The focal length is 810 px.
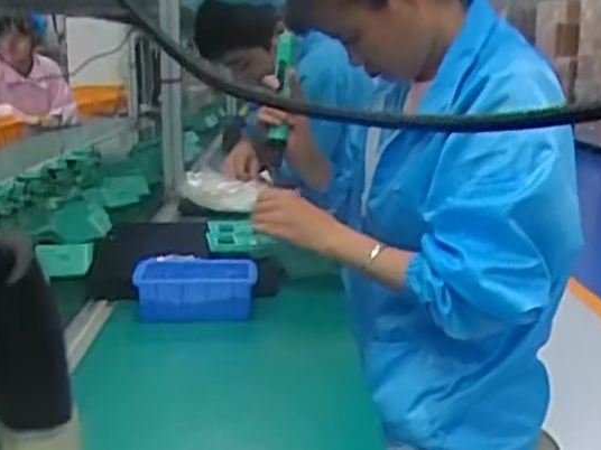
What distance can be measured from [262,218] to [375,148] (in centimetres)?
23.1

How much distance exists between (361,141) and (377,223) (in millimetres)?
146

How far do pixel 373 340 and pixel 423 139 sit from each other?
278mm

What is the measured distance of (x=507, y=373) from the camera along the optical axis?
1.068 metres

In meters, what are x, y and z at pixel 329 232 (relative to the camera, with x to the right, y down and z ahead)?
(0.039, 0.010, 1.124)

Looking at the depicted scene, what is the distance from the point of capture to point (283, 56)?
1253 mm

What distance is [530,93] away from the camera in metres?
1.029

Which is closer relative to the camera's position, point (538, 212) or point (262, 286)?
point (538, 212)

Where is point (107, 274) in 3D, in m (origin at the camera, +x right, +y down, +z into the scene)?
(-0.254, 0.066, 1.061)

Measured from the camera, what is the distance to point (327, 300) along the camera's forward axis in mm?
1133

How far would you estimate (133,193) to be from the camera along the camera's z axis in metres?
1.688

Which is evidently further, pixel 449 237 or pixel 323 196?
pixel 323 196

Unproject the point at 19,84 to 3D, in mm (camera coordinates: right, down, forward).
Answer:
(-927, -465, 2658)

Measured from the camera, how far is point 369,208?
3.933ft

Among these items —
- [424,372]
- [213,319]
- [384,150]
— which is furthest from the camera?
[384,150]

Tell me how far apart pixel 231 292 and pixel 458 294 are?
0.269 metres

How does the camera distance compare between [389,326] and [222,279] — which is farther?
[389,326]

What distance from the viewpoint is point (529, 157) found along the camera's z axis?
3.193 feet

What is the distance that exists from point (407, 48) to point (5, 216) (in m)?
0.847

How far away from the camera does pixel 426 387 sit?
1078 mm

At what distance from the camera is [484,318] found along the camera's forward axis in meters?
0.974

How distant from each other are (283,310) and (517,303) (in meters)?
0.287

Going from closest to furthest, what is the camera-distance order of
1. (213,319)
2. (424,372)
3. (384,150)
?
(213,319)
(424,372)
(384,150)
